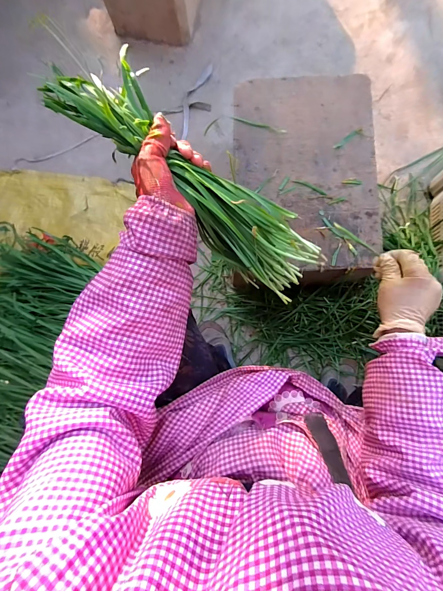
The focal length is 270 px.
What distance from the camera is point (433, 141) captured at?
756mm

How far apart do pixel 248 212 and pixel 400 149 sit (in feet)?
2.266

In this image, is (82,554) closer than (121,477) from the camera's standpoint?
Yes

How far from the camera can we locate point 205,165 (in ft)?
1.121

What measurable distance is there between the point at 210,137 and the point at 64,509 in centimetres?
86.6

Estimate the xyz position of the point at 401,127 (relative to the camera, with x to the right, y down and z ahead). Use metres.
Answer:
(0.507, -0.473, 0.771)

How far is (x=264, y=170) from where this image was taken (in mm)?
566

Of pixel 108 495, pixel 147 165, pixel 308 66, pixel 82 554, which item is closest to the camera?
pixel 82 554

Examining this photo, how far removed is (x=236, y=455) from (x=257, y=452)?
27 millimetres

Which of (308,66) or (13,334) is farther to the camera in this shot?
(308,66)

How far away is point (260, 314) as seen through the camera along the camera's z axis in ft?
2.339

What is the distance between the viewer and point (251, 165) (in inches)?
22.43

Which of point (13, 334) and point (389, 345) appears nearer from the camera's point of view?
point (389, 345)

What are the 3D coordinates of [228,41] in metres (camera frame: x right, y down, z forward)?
(0.020, -0.766, 0.828)

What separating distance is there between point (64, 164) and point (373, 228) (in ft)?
2.797

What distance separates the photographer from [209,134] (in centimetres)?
80.6

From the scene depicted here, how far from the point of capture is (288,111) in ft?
1.892

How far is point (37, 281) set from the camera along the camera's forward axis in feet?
2.371

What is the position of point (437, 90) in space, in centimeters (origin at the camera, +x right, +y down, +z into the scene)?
(61.3, -58.2, 77.8)

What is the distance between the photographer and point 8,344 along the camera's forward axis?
0.673 metres

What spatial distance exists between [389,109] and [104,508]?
1.062 metres

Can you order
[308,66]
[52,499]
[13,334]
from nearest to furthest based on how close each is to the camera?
[52,499] < [13,334] < [308,66]

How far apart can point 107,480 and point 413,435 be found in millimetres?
339
